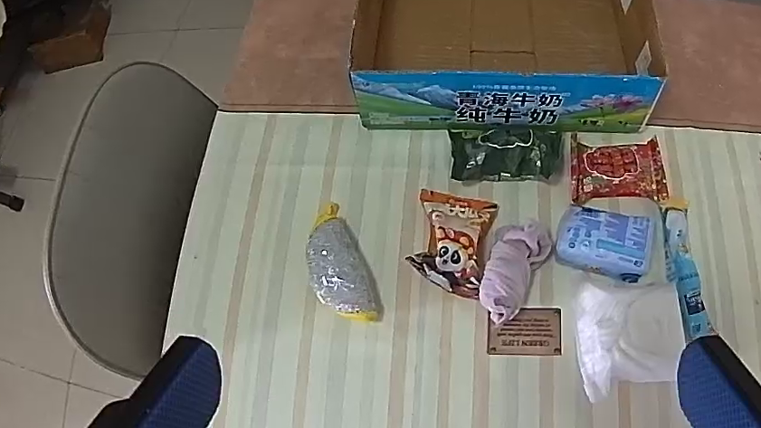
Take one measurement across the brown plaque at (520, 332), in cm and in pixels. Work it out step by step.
Actual span ≈ 7.2 cm
Opposite edges: (489, 332), (560, 332)
Span in the image = 560 − 489 = 71 px
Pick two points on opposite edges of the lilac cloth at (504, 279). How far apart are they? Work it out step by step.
Actual span ≈ 10.0 cm
Opposite edges: (488, 312), (534, 221)
Span in the image = √((534 − 488)² + (312 − 221)²) = 102 px
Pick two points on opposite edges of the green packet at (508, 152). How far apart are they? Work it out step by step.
Actual span ≈ 12.2 cm
Opposite edges: (452, 154), (563, 152)
Span in the image = √((563 − 452)² + (154 − 152)²) = 111 px
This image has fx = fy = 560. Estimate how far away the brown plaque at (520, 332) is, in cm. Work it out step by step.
Distance from the camera = focal length × actual span / span in the image = 560 × 7.2 / 71 = 56.8 cm
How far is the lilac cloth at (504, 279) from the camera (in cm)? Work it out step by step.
Distance from the camera = focal length × actual span / span in the image = 560 × 10.0 / 102 = 54.9 cm
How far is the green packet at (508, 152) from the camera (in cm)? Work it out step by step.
Distance from the camera = focal length × actual span / span in the image = 560 × 12.2 / 111 = 61.5 cm
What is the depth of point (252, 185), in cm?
61.4
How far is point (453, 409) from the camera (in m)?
0.500
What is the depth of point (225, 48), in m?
1.644
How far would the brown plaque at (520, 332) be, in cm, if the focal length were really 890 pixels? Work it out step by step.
Distance from the camera = focal length × actual span / span in the image = 890 × 7.2 / 71 = 90.3 cm
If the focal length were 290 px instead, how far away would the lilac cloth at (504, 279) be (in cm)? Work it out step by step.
Distance from the camera = focal length × actual span / span in the image = 290 × 10.0 / 102 = 28.4 cm
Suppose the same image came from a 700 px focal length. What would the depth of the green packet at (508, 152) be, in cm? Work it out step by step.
Distance from the camera = focal length × actual span / span in the image = 700 × 12.2 / 111 = 76.9 cm
